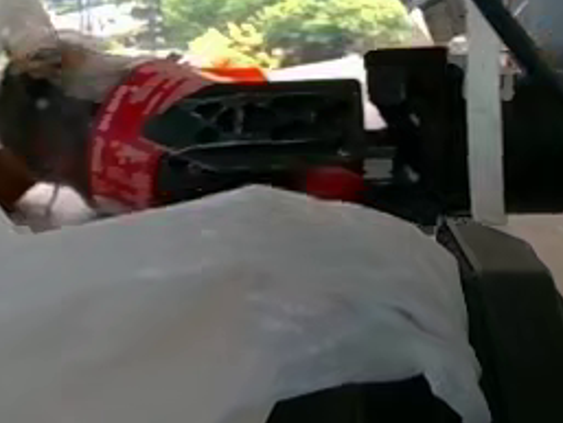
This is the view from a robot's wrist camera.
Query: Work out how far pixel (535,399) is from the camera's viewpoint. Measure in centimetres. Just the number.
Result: 6.4
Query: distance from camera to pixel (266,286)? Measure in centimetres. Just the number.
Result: 7.4
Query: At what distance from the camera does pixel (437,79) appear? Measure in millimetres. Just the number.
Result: 261
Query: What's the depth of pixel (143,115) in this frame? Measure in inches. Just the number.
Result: 11.2
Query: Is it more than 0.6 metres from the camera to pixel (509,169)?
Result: no
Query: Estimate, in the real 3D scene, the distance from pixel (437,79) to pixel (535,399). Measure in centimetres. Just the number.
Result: 20.7
